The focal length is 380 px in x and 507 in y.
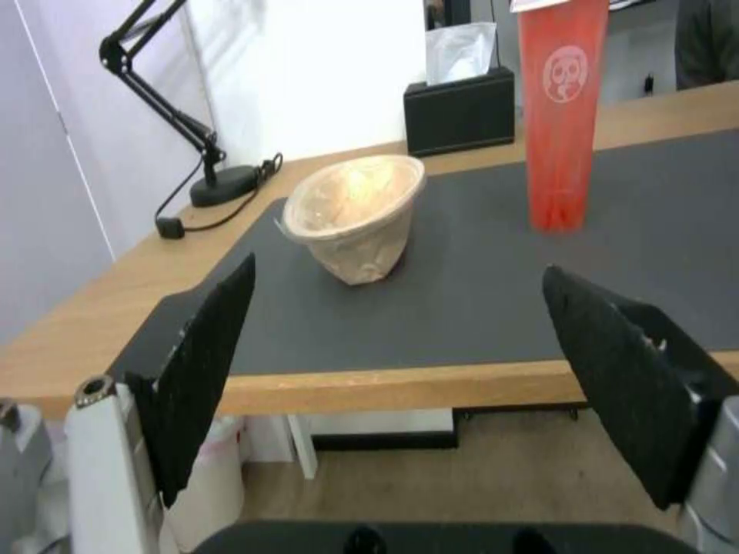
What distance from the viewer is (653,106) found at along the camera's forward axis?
67.7cm

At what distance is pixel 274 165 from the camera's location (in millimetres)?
823

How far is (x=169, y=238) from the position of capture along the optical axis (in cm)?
62.2

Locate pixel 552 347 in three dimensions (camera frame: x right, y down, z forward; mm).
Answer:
(134, 37, 272)

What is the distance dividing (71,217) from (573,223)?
3.672 feet

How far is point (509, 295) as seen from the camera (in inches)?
12.93

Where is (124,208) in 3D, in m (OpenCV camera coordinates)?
(-0.660, -0.146, 1.001)

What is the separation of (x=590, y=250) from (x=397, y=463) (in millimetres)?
943

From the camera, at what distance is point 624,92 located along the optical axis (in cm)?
236.6

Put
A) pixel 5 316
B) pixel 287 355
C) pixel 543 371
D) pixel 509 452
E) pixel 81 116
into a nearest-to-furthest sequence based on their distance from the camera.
pixel 543 371, pixel 287 355, pixel 5 316, pixel 81 116, pixel 509 452

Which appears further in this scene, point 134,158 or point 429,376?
point 134,158

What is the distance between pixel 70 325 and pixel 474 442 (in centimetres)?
106.5

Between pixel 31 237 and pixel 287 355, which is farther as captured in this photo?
pixel 31 237

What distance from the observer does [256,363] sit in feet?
1.078

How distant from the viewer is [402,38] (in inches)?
30.68

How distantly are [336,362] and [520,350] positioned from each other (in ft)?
0.471

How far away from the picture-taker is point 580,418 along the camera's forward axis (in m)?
1.182
